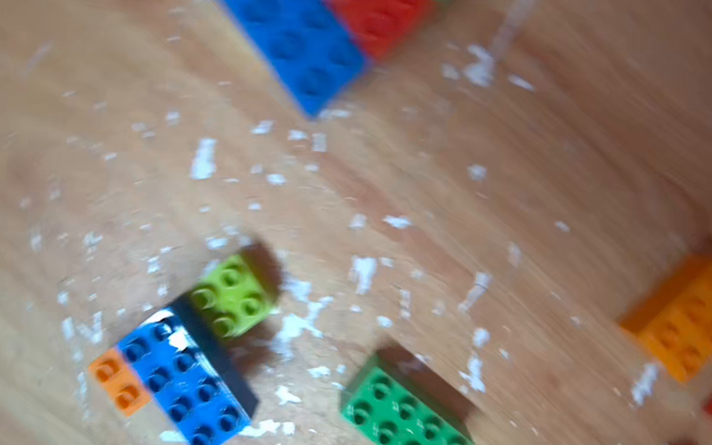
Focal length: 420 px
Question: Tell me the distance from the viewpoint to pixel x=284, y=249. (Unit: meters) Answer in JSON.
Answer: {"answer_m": 0.217}

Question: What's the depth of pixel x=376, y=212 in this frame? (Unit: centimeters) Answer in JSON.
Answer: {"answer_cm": 21.7}

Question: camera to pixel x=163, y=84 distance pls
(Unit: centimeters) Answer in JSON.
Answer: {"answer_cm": 20.9}

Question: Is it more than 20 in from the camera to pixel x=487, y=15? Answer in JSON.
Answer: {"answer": false}

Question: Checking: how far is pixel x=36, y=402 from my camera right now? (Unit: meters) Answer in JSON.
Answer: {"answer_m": 0.222}

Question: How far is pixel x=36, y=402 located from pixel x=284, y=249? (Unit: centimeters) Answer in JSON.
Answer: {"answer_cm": 16.5}

